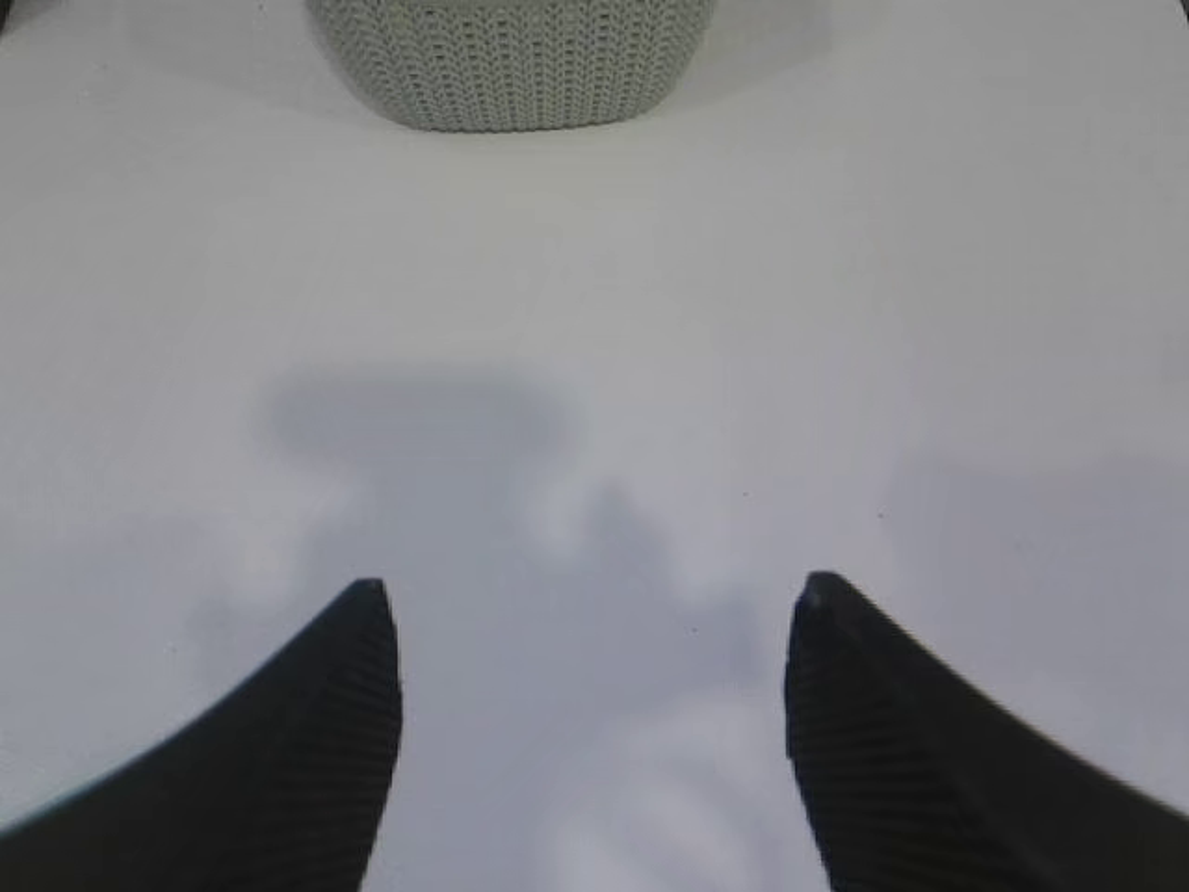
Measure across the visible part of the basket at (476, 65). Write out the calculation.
Physical size ≈ 12.1 cm
Edges: (344, 65), (686, 65)
Apparent size = 686 − 344 = 342 px
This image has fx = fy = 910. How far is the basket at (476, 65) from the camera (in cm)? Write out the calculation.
Depth = focal length × physical size ÷ apparent size = 910 × 12.1 ÷ 342 = 32.2 cm
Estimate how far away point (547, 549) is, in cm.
28.5
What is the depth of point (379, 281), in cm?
32.2
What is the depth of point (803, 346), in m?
0.314
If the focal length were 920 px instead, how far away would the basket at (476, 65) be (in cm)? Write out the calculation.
Depth = focal length × physical size ÷ apparent size = 920 × 12.1 ÷ 342 = 32.5 cm
